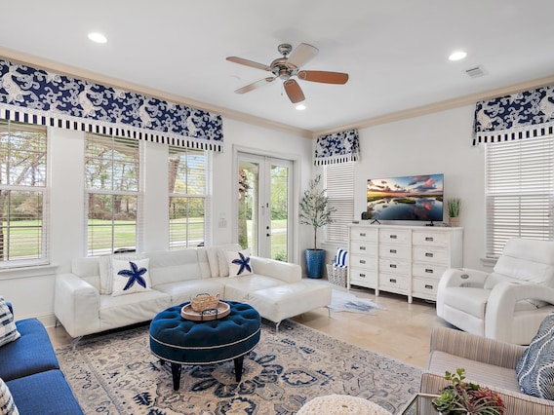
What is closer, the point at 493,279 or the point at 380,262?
the point at 493,279

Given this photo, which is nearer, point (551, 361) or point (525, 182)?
point (551, 361)

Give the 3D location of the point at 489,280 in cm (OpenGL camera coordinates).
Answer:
(232, -80, -360)

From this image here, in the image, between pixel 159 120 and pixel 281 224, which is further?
pixel 281 224

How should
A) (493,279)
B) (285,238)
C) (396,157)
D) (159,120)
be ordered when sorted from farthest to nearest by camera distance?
(285,238) > (396,157) > (159,120) > (493,279)

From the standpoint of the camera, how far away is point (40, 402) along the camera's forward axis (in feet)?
4.77

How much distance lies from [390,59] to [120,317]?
3656mm

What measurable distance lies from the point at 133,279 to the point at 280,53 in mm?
2782

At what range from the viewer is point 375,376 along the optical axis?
2544mm

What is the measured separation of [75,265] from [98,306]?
2.58 ft

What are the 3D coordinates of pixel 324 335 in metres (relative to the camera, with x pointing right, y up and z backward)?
(0.48, -1.30, -3.36)

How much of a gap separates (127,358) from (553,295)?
381 cm

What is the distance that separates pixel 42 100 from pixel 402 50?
3.62 metres

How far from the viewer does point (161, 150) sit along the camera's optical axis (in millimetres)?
4421

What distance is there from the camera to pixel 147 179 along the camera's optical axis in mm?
4294

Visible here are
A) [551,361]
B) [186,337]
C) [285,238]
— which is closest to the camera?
[551,361]

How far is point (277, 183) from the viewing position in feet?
19.6

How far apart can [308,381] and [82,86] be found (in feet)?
12.4

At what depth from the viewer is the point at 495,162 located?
4251mm

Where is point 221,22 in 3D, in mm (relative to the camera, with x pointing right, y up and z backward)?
(-441, 1482, -2664)

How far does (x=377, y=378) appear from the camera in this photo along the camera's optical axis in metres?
2.51

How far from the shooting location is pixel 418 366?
271 cm

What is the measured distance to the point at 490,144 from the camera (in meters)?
4.29
